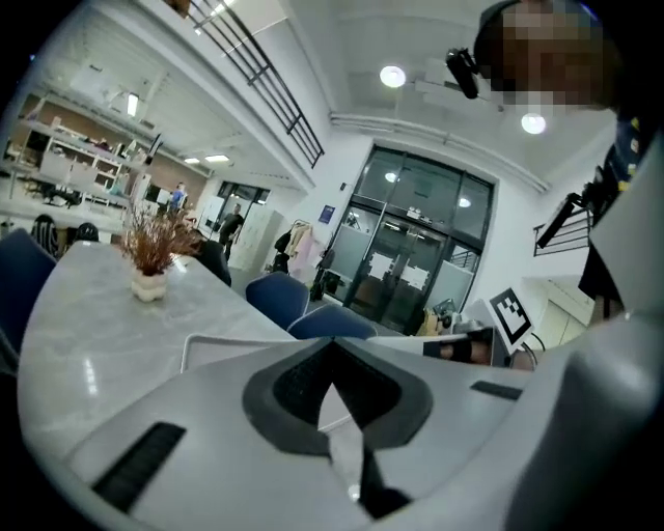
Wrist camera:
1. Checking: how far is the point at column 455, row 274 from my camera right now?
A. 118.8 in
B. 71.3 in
A.
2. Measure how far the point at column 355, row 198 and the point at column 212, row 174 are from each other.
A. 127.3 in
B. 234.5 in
B.
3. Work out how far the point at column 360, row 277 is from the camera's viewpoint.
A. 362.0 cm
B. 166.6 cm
A.
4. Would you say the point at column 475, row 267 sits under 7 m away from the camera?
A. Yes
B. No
A.
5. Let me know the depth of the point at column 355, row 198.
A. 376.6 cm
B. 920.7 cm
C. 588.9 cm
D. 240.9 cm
A.
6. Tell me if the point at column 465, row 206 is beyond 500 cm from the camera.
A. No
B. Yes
A.
